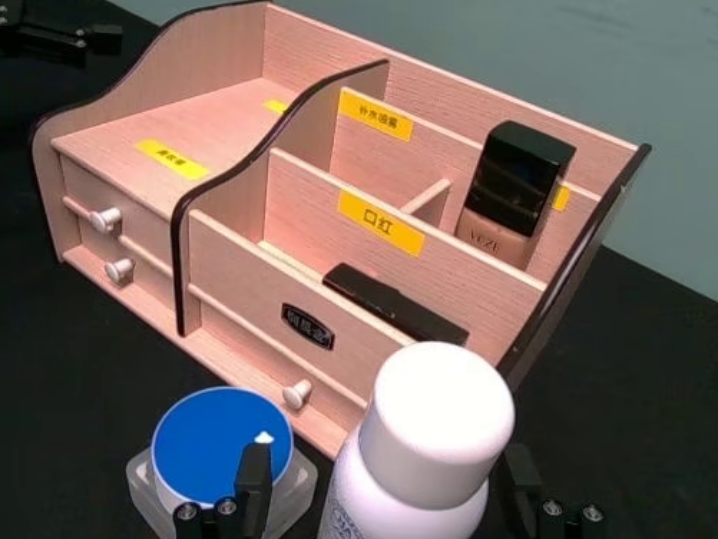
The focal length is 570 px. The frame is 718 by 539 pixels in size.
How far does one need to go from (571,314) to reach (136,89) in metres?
0.322

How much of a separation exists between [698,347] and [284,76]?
353mm

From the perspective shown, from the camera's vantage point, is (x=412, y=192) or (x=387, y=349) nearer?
(x=387, y=349)

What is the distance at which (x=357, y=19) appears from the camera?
1.807ft

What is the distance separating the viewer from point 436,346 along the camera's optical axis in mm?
146

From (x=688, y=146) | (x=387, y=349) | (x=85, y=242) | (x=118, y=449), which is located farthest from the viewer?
(x=688, y=146)

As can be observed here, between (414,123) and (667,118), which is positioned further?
(667,118)

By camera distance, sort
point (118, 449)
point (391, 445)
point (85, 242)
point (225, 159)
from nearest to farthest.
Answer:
1. point (391, 445)
2. point (118, 449)
3. point (225, 159)
4. point (85, 242)

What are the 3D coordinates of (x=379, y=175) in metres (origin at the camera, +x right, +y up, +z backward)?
(0.012, 0.056, -0.339)

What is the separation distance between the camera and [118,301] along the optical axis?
1.102 feet

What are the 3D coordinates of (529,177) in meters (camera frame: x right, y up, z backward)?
(0.077, 0.042, -0.254)

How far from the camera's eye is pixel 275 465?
0.211m

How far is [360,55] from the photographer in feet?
1.218

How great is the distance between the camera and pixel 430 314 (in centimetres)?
27.7

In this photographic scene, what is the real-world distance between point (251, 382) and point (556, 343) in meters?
0.201

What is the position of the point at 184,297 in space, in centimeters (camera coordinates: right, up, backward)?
(-9.2, -1.5, -29.7)

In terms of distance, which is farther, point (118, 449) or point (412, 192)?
point (412, 192)

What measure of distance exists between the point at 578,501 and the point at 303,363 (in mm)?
155

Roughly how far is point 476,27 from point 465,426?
0.436 meters

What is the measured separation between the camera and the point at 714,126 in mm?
409

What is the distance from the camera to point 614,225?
0.484m

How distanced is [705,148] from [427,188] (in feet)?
0.794

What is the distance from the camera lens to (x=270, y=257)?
0.252 m
